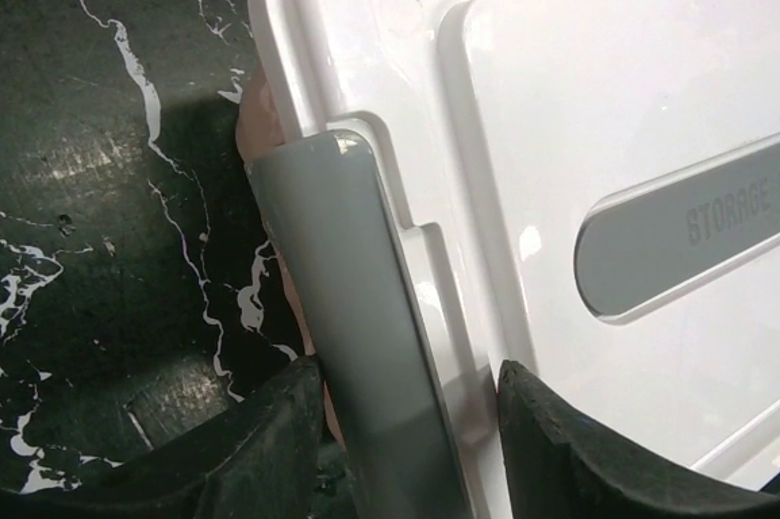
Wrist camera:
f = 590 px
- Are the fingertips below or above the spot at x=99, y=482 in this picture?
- Above.
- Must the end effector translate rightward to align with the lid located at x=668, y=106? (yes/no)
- Yes.
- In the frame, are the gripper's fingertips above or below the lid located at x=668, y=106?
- Below.
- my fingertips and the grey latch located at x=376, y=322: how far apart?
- 3.0 centimeters.
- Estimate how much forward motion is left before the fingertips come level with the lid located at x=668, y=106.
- 7.3 centimeters.
